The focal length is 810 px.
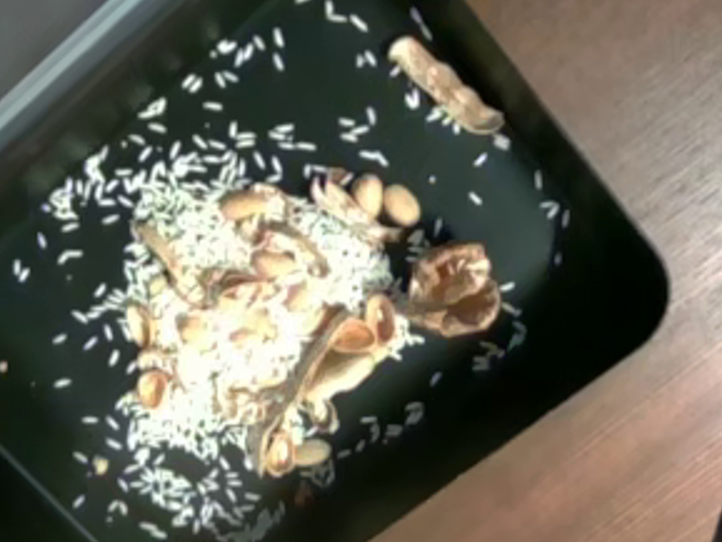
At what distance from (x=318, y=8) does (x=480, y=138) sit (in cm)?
7.8

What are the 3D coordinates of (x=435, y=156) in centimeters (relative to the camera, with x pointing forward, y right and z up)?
(31.1, 2.8, 4.4)

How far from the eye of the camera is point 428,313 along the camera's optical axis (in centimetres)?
30.6

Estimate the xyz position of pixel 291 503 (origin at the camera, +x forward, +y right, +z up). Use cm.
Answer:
(35.3, -3.1, -9.9)

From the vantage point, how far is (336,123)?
0.307m

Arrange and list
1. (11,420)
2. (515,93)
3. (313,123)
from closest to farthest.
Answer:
(515,93) → (313,123) → (11,420)

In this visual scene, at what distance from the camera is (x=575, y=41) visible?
11.97 inches

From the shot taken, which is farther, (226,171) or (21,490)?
(21,490)

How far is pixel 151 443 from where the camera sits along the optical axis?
344 mm

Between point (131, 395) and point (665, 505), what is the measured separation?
0.232 meters

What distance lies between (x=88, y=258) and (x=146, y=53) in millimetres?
86

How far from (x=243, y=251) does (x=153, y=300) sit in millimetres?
43

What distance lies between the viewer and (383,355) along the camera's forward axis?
330 mm

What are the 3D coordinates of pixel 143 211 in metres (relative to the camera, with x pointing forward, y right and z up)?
(0.316, -0.086, 0.024)

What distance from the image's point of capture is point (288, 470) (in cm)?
34.7

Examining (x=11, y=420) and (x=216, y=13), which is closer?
(x=216, y=13)

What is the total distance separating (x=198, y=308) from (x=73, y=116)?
89mm

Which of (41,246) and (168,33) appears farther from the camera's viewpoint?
(41,246)

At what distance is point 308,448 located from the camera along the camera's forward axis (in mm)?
344

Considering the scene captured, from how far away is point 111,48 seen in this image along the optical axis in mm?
226

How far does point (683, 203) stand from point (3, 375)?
285mm

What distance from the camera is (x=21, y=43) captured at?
0.972 ft

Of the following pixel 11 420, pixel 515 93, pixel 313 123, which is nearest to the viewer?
pixel 515 93
